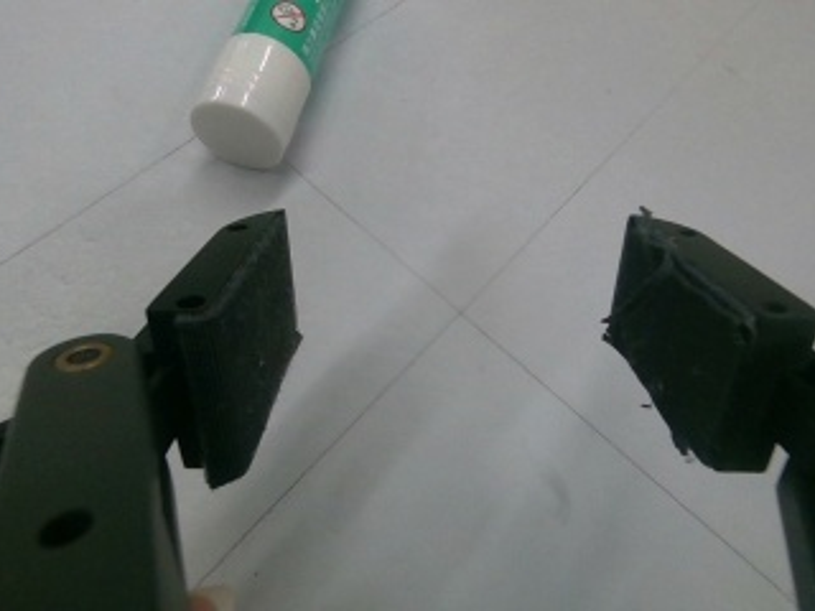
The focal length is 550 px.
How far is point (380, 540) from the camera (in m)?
0.124
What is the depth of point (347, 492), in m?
0.127
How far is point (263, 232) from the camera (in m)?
0.099
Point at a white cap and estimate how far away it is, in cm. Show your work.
Pixel: (248, 110)
Opposite edges: (224, 159), (282, 43)
Size in the image = √((282 − 224)² + (159 − 43)²) = 130 px
Physical size ≈ 3.5 cm
Distance from the camera = focal length × physical size ÷ size in the image = 550 × 3.5 ÷ 130 = 14.8 cm
